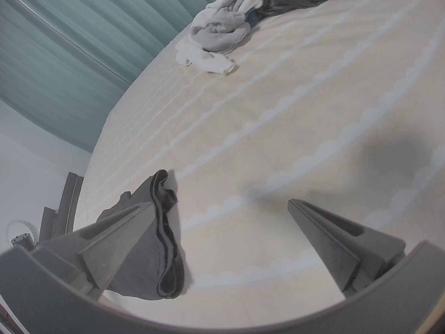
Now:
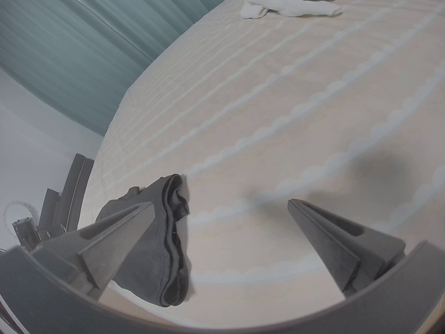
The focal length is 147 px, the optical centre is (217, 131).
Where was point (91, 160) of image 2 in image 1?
[82, 177]
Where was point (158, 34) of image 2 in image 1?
[133, 58]
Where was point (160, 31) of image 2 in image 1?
[136, 55]
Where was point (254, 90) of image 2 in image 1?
[154, 157]
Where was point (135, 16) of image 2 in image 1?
[110, 42]
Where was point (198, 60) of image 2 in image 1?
[144, 107]
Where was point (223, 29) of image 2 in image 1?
[167, 73]
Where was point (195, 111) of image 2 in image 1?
[130, 163]
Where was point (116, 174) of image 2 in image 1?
[93, 201]
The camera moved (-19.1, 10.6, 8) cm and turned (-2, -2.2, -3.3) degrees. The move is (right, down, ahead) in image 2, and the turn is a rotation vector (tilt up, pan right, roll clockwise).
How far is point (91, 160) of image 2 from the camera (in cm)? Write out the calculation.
Match in image 1: (82, 177)
Lens distortion: too large to triangulate
Estimated depth: about 177.1 cm
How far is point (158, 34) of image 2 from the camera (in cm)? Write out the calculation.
Match in image 1: (133, 58)
Lens distortion: too large to triangulate
Estimated depth: about 125.0 cm
